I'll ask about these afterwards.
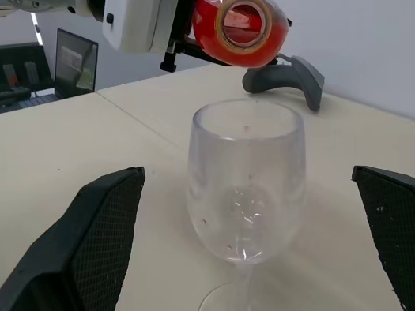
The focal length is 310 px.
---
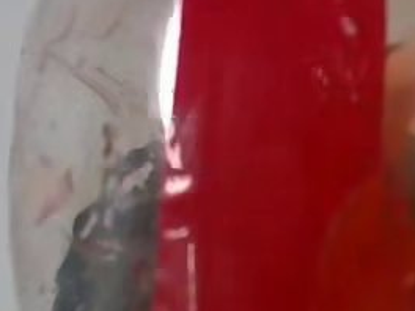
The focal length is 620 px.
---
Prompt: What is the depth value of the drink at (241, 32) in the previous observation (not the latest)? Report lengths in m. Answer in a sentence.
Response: It's roughly 0.174 m from the lens.

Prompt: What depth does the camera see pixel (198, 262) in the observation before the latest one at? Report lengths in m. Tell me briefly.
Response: About 0.292 m from the camera.

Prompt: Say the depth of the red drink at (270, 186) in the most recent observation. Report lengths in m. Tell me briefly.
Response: Depth: 0.083 m.

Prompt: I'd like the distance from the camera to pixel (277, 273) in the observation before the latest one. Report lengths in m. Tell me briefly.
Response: 0.278 m, roughly.

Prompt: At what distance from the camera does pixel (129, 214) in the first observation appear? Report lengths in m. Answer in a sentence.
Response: Pixel (129, 214) in the first observation sits about 0.088 m away.

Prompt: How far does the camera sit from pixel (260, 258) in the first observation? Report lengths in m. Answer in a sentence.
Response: The depth is 0.173 m.

